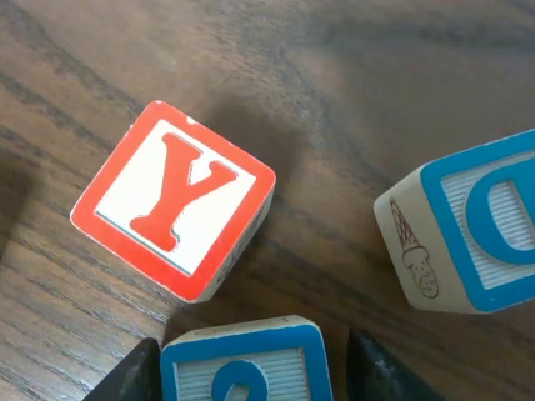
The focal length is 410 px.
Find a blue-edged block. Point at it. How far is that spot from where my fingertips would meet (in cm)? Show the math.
Where the fingertips would meet: at (244, 372), depth ≈ 9.5 cm
Blue-edged block: at (253, 360), depth ≈ 7.1 cm
Forward = object depth − fingertip depth = 7.1 − 9.5 = -2.4 cm
Right of the fingertips ≈ 0.2 cm
Down from the fingertips ≈ -1.1 cm
Straight-line distance = √(forward² + right² + down²) = √((-2.4)² + 0.2² + (-1.1)²) = 2.6 cm
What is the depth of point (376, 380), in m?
0.07
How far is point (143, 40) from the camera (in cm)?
11.5
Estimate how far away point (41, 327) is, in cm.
10.1
